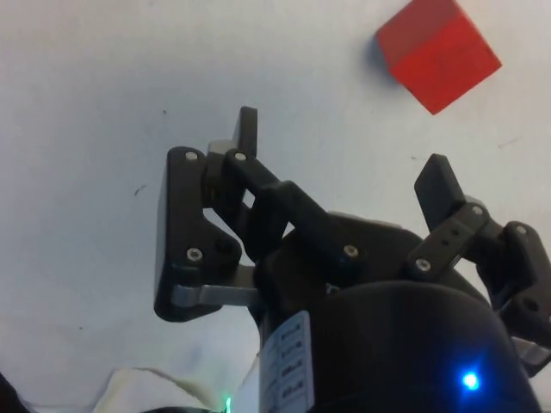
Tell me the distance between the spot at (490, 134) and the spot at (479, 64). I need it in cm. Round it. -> 11
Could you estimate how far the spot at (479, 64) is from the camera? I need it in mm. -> 313
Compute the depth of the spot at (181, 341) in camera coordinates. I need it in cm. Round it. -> 59
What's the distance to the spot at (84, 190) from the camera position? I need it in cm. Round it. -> 43
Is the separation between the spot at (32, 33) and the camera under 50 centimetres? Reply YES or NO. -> YES
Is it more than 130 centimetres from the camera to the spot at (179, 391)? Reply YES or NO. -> NO
